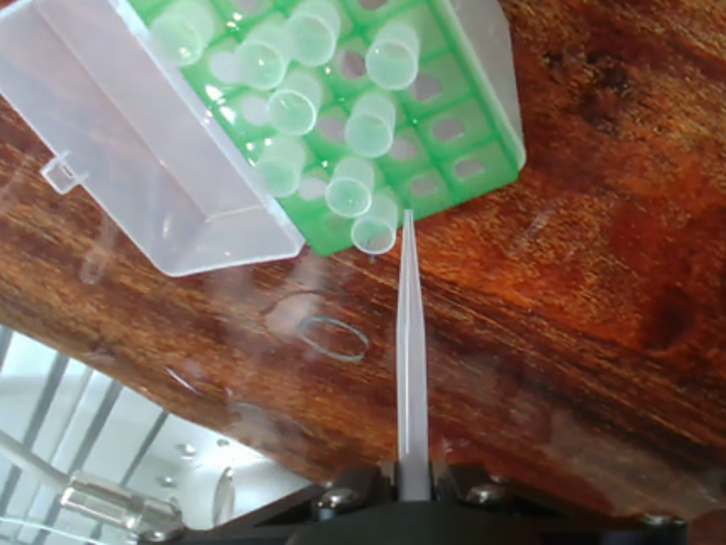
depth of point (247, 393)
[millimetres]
536 millimeters
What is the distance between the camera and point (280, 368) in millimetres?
517 millimeters
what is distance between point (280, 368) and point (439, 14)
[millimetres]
340 millimeters
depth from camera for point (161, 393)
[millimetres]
544 millimeters
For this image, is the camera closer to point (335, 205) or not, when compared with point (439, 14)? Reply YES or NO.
NO
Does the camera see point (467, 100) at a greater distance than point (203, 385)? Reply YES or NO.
NO
